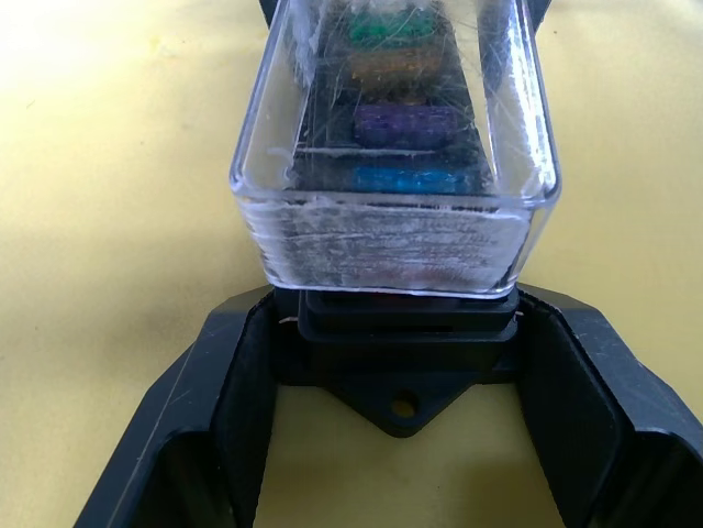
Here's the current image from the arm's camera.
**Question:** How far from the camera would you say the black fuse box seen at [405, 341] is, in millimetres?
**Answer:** The black fuse box seen at [405, 341] sits about 77 mm away.

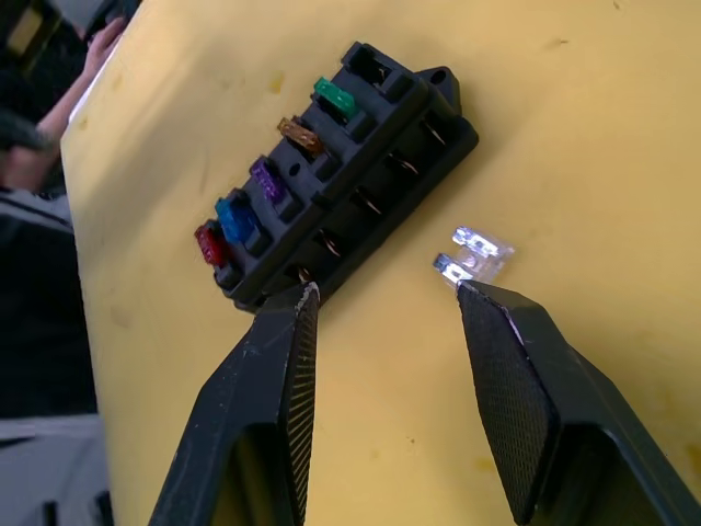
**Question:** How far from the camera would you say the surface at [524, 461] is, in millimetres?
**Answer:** The surface at [524, 461] sits about 66 mm away.

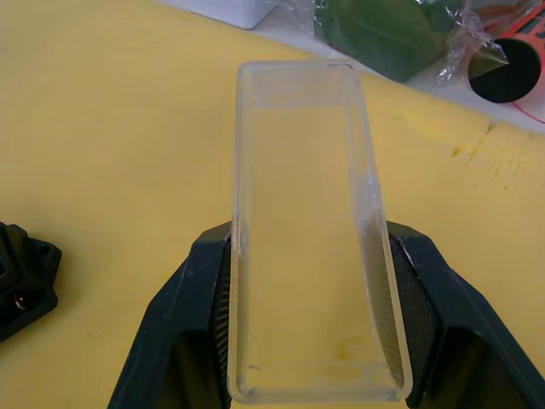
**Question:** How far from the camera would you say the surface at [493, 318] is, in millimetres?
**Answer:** The surface at [493, 318] sits about 61 mm away.

